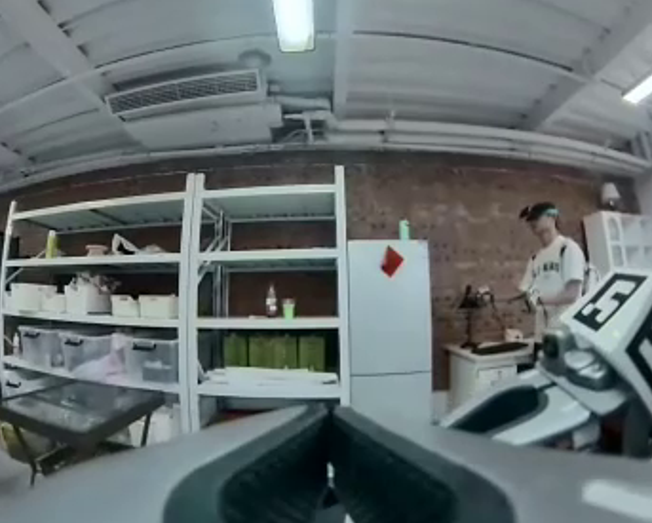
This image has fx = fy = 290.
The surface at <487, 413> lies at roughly 0.2 m from the camera.
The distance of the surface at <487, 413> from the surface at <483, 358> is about 1.9 m.
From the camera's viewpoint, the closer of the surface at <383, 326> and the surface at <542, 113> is the surface at <383, 326>.
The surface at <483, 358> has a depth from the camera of 1.8 m.
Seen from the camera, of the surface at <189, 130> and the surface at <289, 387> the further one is the surface at <189, 130>.
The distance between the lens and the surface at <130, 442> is 1.5 m.
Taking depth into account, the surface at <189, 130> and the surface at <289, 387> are 2.2 m apart.
